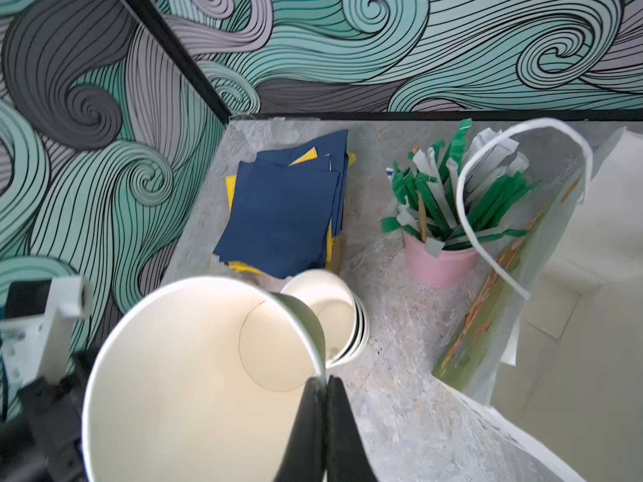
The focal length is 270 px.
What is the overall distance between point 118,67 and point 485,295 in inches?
28.44

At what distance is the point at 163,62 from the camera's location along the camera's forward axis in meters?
0.588

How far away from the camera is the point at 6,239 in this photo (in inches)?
16.37

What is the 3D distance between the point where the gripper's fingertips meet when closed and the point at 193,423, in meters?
0.076

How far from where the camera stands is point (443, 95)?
54.2 centimetres

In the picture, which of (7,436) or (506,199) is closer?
(7,436)

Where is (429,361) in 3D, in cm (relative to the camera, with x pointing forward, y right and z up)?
(40.3, 16.1, -16.7)

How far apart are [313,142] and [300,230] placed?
0.168 m

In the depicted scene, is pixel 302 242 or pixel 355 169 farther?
pixel 355 169

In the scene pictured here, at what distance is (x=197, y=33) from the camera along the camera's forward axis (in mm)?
568

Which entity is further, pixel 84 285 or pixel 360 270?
pixel 360 270

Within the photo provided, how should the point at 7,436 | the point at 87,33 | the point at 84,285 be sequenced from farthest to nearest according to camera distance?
the point at 87,33, the point at 84,285, the point at 7,436

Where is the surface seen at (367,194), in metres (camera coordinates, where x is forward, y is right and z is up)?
(0.529, 0.091, 0.085)

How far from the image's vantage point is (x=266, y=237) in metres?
0.494

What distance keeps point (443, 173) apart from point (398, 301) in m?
0.211

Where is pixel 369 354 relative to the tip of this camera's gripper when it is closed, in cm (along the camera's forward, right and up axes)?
(33.5, 7.6, -11.8)

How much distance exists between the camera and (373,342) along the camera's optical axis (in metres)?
0.434

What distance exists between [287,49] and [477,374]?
1.975ft

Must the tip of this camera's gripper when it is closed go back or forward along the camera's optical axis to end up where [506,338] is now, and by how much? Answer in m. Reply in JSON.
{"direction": "forward", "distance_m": 0.087}

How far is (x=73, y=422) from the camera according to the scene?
171 mm

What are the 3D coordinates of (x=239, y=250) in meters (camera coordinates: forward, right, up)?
(0.487, -0.145, -0.015)

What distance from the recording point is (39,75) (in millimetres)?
418

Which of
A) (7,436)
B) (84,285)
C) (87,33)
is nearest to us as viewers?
(7,436)

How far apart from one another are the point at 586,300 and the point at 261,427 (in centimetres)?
43.8

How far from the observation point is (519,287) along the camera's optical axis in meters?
0.197

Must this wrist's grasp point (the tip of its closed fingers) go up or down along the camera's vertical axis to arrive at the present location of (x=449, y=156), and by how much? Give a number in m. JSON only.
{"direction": "up", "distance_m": 0.135}

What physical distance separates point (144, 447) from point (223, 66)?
707 millimetres
